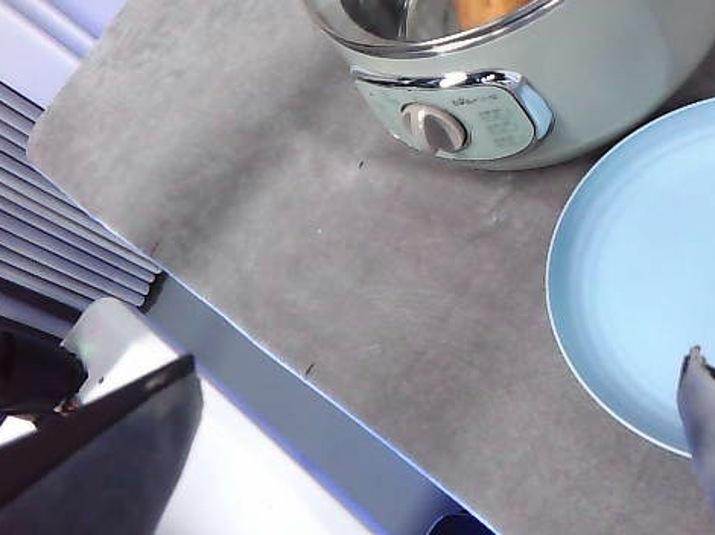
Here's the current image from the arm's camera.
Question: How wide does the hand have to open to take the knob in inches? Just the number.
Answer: 1.6

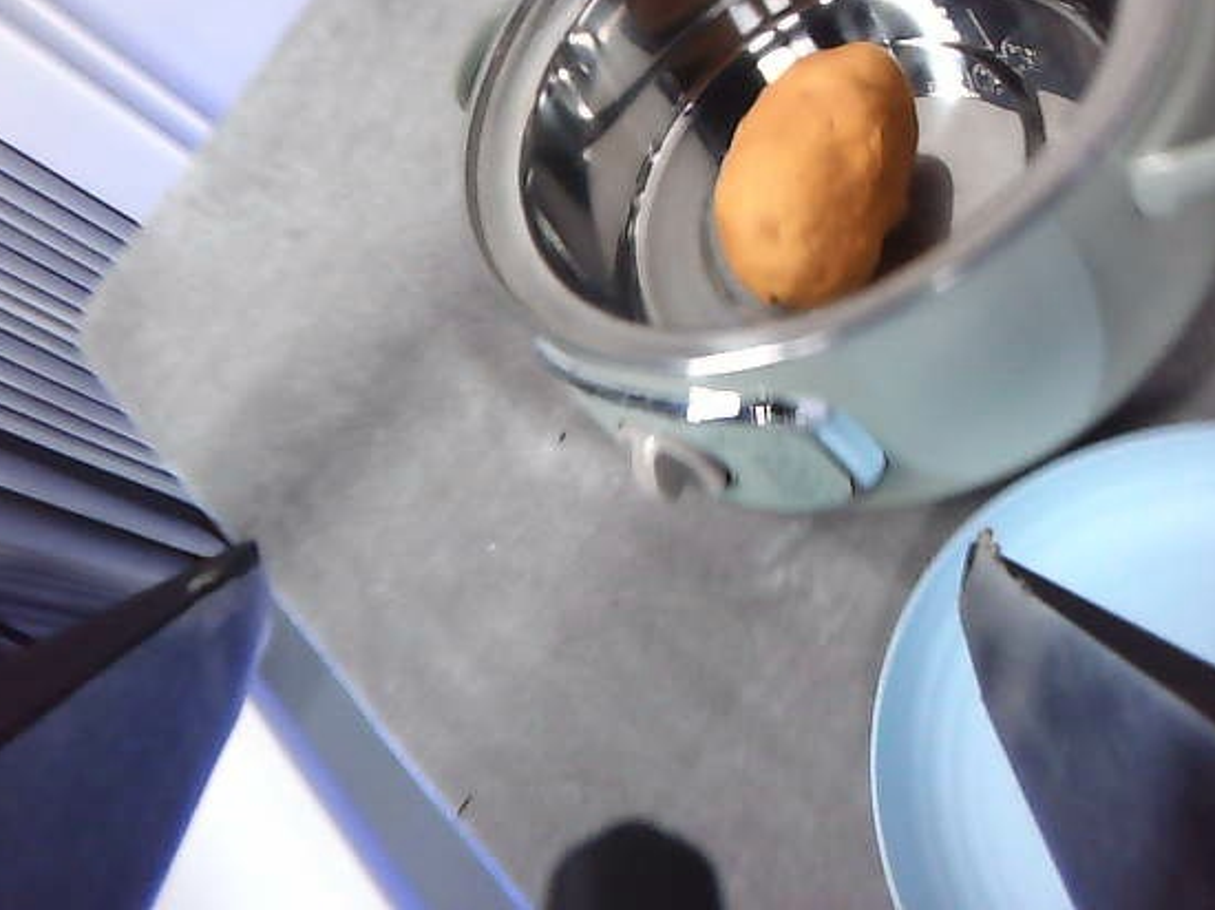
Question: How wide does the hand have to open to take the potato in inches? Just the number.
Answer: 2.5

